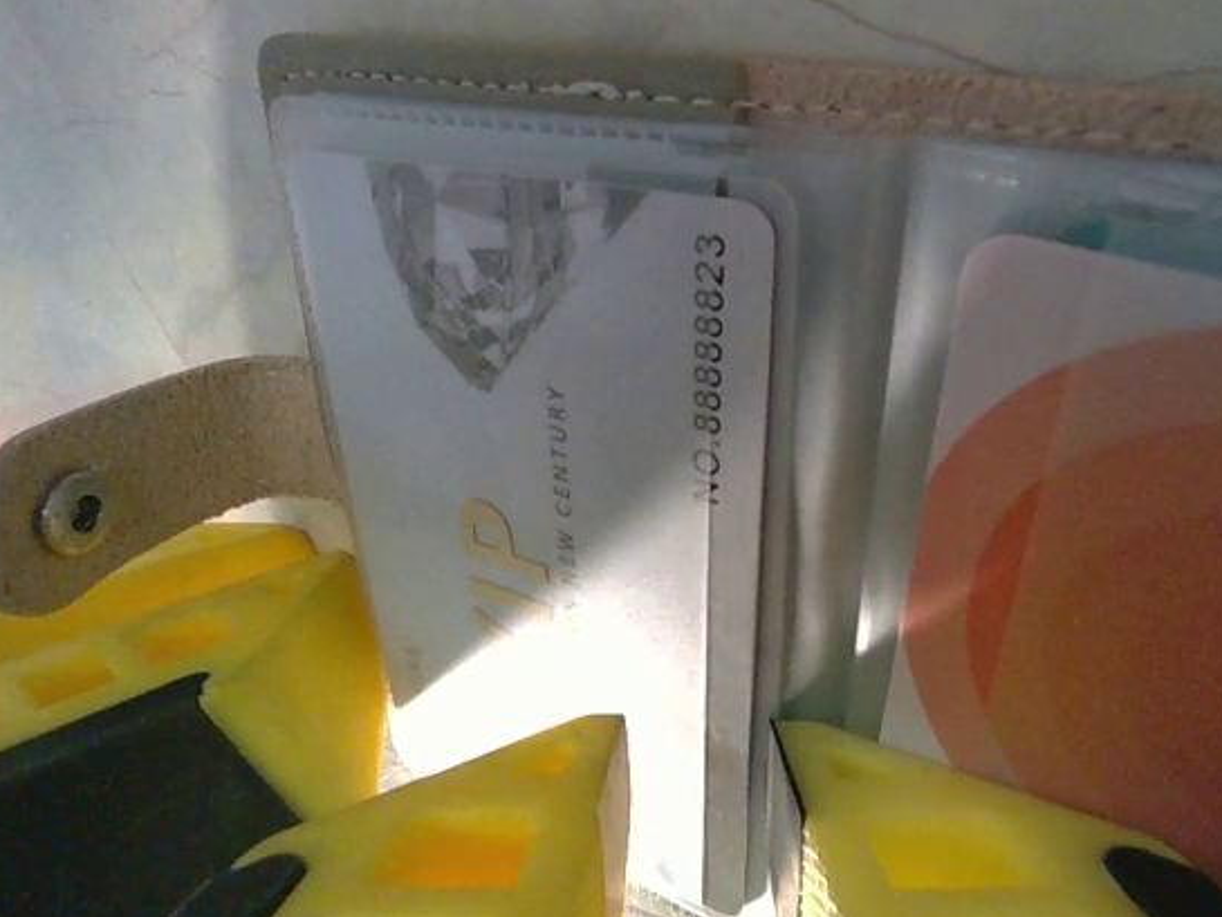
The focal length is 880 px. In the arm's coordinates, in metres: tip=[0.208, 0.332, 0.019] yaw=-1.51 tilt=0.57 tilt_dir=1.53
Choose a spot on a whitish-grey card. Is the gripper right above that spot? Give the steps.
Whitish-grey card: pixel (541, 539)
Spot straight below the gripper: (717, 742)
Error right in the image ≈ -0.020 m
Error up in the image ≈ 0.020 m
Image right, in the arm's axes = (cos(yaw), sin(yaw)) = (cos(-1.51), sin(-1.51)) = (0.061, -0.998)
Image up, in the arm's axes = (-sin(yaw), cos(yaw)) = (0.998, 0.061)
Move = error right · image right + error up · image up = -0.020 · (0.061, -0.998) + 0.020 · (0.998, 0.061) = (0.019, 0.021) m
New position = tip + move = (0.208, 0.332) + (0.019, 0.021) = (0.227, 0.353) m
Length of the move = √(0.019² + 0.021²) = 0.028 m
Lined up (within 0.02 m)? 0.028 ≥ 0.02, so no
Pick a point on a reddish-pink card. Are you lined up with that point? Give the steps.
Reddish-pink card: pixel (1171, 606)
Spot straight below the gripper: (717, 742)
Error right in the image ≈ 0.039 m
Error up in the image ≈ 0.032 m
Image right, in the arm's axes = (cos(yaw), sin(yaw)) = (cos(-1.51), sin(-1.51)) = (0.061, -0.998)
Image up, in the arm's axes = (-sin(yaw), cos(yaw)) = (0.998, 0.061)
Move = error right · image right + error up · image up = 0.039 · (0.061, -0.998) + 0.032 · (0.998, 0.061) = (0.034, -0.037) m
New position = tip + move = (0.208, 0.332) + (0.034, -0.037) = (0.242, 0.295) m
Length of the move = √(0.034² + (-0.037)²) = 0.050 m
Lined up (within 0.02 m)? 0.050 ≥ 0.02, so no
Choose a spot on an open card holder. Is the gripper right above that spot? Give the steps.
Open card holder: pixel (494, 79)
Spot straight below the gripper: (717, 742)
Error right in the image ≈ -0.027 m
Error up in the image ≈ 0.067 m
Image right, in the arm's axes = (cos(yaw), sin(yaw)) = (cos(-1.51), sin(-1.51)) = (0.061, -0.998)
Image up, in the arm's axes = (-sin(yaw), cos(yaw)) = (0.998, 0.061)
Move = error right · image right + error up · image up = -0.027 · (0.061, -0.998) + 0.067 · (0.998, 0.061) = (0.065, 0.031) m
New position = tip + move = (0.208, 0.332) + (0.065, 0.031) = (0.273, 0.363) m
Length of the move = √(0.065² + 0.031²) = 0.072 m
Lined up (within 0.02 m)? 0.072 ≥ 0.02, so no
